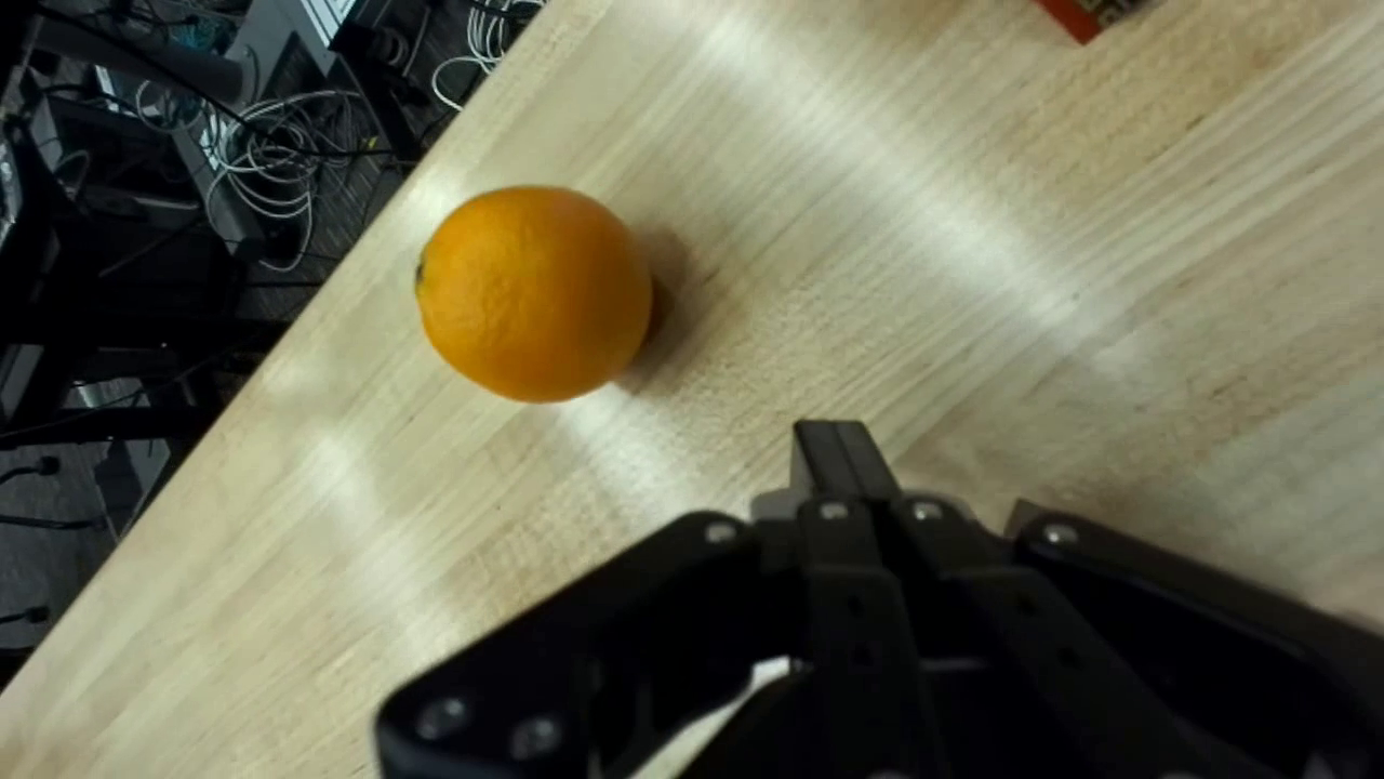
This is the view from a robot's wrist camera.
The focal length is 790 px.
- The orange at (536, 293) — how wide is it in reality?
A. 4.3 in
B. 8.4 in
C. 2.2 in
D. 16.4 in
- C
